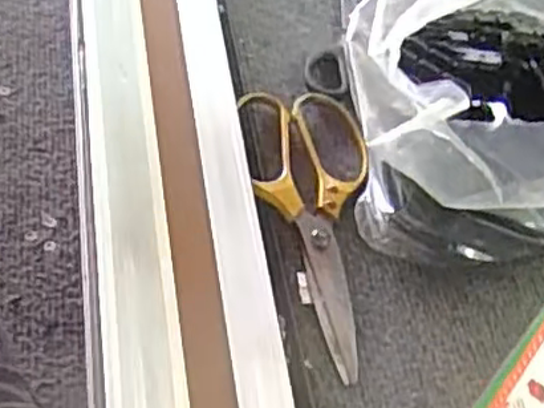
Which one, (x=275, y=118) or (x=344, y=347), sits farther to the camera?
(x=275, y=118)

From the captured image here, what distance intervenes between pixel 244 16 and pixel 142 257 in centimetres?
25.1

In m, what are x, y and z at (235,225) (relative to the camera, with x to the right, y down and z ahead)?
(-0.019, 0.011, 0.435)

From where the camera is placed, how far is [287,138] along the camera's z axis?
1.693ft

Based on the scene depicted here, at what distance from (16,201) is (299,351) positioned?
18.3 centimetres

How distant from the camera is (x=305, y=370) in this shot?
0.421 meters

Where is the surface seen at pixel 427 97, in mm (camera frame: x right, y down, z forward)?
(68, -46, 368)

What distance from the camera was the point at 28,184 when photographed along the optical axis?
1.585 feet

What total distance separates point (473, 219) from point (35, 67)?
29.2 cm

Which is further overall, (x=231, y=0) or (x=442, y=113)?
(x=231, y=0)

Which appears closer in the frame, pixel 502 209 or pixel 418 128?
pixel 418 128

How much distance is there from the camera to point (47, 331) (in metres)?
0.426

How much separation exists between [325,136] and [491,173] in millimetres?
156

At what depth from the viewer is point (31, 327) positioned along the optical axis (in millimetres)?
427

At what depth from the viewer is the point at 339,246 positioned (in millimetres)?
478

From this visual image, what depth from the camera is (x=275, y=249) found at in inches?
18.42

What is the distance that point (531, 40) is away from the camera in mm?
470

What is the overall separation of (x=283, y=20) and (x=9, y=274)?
274mm

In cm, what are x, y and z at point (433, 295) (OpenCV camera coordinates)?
(8.9, 5.1, 46.6)

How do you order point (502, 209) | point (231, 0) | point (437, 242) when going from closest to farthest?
point (502, 209) < point (437, 242) < point (231, 0)

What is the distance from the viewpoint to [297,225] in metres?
0.475

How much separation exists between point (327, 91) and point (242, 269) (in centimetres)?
17.8

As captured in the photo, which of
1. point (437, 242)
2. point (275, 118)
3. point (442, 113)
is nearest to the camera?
point (442, 113)
